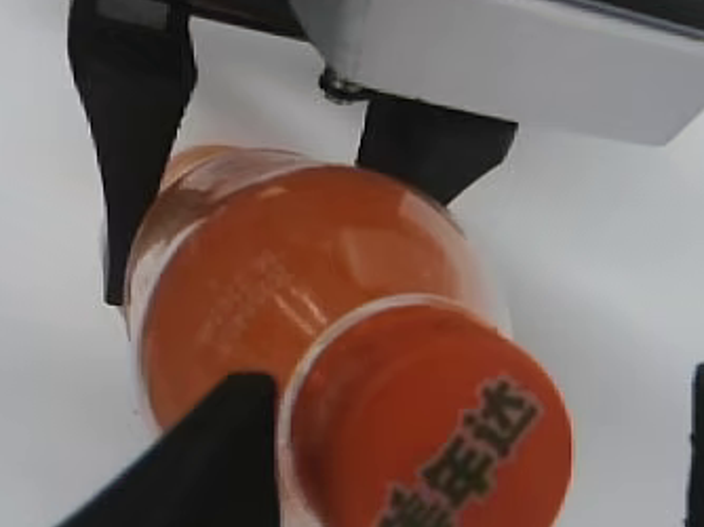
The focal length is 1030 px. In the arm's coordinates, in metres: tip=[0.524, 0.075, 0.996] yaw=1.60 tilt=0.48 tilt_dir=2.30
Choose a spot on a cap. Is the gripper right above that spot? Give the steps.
Cap: at (439, 443)
Going straight down, the gripper lands at: (492, 451)
Error right in the picture ≈ -0.010 m
Error up in the picture ≈ 0.005 m
Picture right, in the arm's axes = (cos(yaw), sin(yaw)) = (cos(1.60), sin(1.60)) = (-0.029, 1.000)
Picture up, in the arm's axes = (-sin(yaw), cos(yaw)) = (-1.000, -0.029)
Move = error right × picture right + error up × picture up = -0.010 × (-0.029, 1.000) + 0.005 × (-1.000, -0.029) = (-0.005, -0.010) m
Target = tip + move = (0.524, 0.075) + (-0.005, -0.010) = (0.519, 0.065) m
Length of the move = √((-0.005)² + (-0.010)²) = 0.011 m
Lined up (within 0.02 m)? 0.011 < 0.02, so yes
